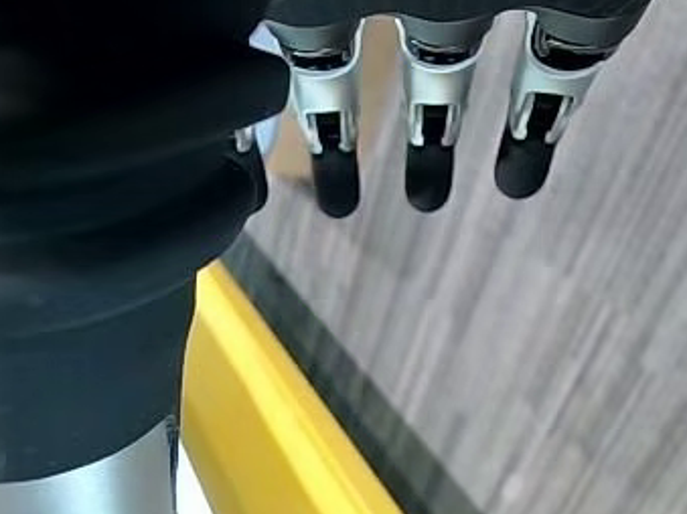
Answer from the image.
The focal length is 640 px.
Depth estimate for the spot at (394, 476), please. -> Depth: 87.5 cm.
Of the spot at (663, 7) and the spot at (57, 349), is the latter farther from the camera? -> no
Which lies at the greater depth: the spot at (286, 21) or the spot at (195, 225)? -> The farther one is the spot at (286, 21).
Camera-wise, the spot at (592, 375) or the spot at (240, 71), which is closer? -> The nearer one is the spot at (240, 71).
Please give distance of the spot at (240, 71) from the spot at (57, 349). -> Roughly 3.1 cm in a straight line.
distance the spot at (394, 476) and the spot at (195, 225) -> Somewhere around 87.4 cm.
